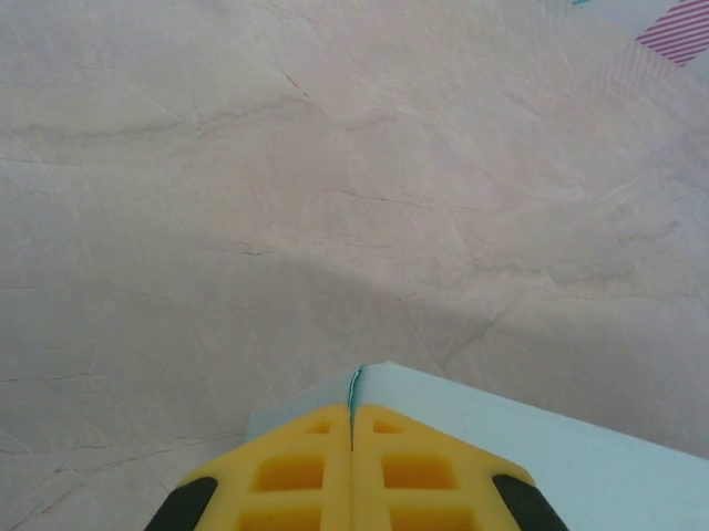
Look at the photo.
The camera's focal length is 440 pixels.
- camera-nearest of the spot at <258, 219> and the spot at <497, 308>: spot at <258, 219>
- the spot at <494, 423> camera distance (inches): 4.1
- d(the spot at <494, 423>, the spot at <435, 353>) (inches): 4.9
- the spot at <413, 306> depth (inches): 9.2
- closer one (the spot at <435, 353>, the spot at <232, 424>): spot at <232, 424>
